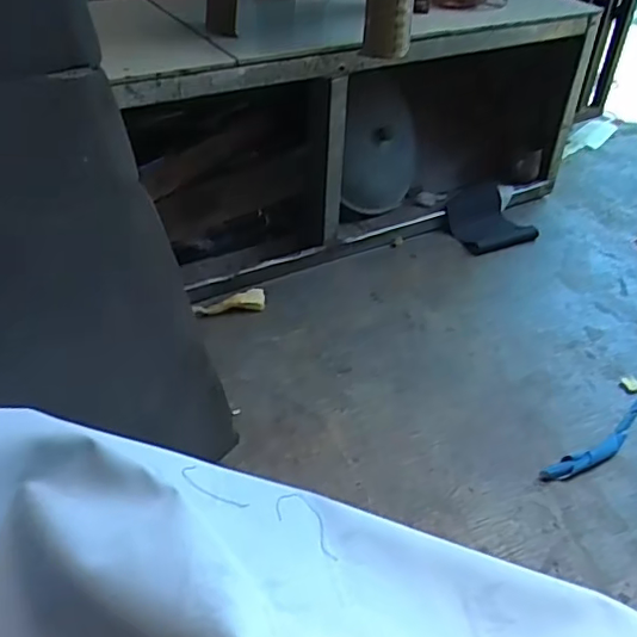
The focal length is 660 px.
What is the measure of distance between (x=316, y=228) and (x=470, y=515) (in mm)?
588

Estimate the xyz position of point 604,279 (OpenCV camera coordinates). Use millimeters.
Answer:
(526, -71, 1221)

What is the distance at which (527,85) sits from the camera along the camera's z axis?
4.286ft

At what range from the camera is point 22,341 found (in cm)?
64.4

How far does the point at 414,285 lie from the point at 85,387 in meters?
0.704

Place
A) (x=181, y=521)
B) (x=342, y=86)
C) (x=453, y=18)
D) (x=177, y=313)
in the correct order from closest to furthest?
1. (x=181, y=521)
2. (x=177, y=313)
3. (x=342, y=86)
4. (x=453, y=18)

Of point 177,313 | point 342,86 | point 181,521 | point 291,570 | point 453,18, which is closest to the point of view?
point 181,521

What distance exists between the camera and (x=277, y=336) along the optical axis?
3.566 ft

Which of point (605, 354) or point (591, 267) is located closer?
point (605, 354)

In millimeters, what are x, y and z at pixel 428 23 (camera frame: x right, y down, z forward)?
(188, -504, 1133)

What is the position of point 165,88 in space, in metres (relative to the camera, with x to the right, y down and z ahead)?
(-0.212, -0.318, 0.920)

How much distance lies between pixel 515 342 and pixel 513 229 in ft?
1.035

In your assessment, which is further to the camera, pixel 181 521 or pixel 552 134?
pixel 552 134

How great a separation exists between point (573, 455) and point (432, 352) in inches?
10.10

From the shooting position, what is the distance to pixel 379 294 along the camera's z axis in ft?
3.915

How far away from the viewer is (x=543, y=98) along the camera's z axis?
1.317m

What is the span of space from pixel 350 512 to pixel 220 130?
27.37 inches

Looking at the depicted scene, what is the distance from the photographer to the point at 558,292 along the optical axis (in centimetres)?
119.3

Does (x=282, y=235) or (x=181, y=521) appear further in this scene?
(x=282, y=235)

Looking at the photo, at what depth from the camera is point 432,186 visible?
1.415 meters

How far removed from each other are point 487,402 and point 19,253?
2.083ft

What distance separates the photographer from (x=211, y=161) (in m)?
1.159

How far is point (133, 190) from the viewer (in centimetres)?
71.4
